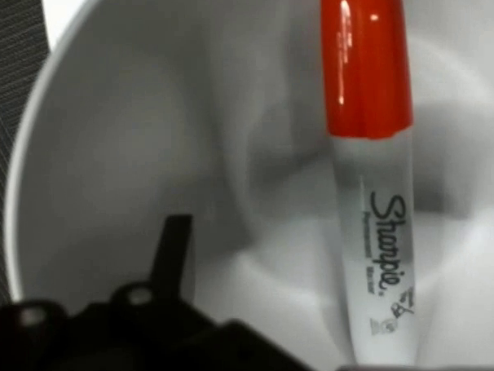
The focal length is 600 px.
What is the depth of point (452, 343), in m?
0.190
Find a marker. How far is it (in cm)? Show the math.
Position in the image: (372, 119)
Opposite edges: (332, 148), (411, 142)
Span in pixels = sqrt((411 - 332)**2 + (148 - 142)**2) = 79 px
True span ~ 2.0 cm
Distance from the camera = focal length * true span / span in pixels = 600 * 2.0 / 79 = 15.2 cm
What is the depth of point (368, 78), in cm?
14.7
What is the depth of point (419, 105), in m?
0.178
